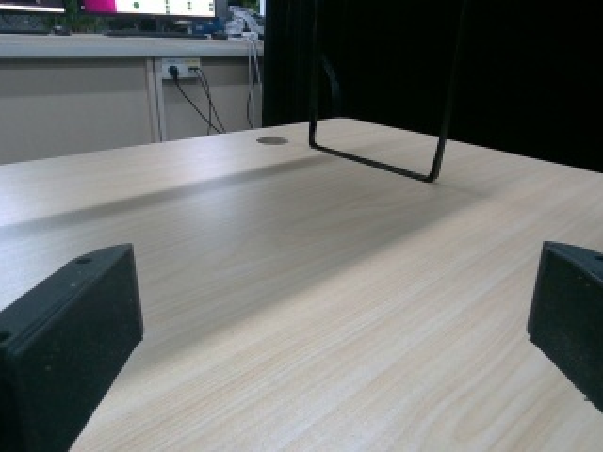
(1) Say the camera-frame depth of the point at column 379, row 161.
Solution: The camera is 54.3 centimeters from the point at column 379, row 161.
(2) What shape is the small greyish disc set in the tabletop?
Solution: It is round.
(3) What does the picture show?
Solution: A mostly bare, light wood-grain table seen between two dark gripper fingers, with a black metal frame standing on it and a desk with lit screens behind.
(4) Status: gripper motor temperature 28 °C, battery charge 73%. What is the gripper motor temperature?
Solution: 28 °C
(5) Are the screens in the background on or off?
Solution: The screens are on.
